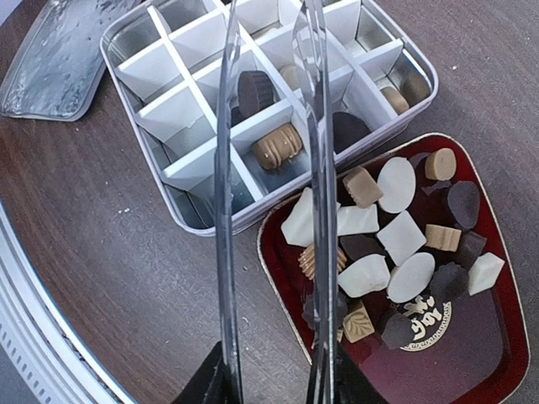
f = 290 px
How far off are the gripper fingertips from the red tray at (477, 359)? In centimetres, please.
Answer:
About 20.7 cm.
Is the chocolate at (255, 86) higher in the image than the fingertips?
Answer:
Yes.
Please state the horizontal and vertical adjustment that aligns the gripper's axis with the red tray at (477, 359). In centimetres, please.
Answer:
Right by 17.2 cm / down by 10.7 cm.
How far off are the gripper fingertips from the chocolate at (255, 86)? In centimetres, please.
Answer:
About 14.2 cm.
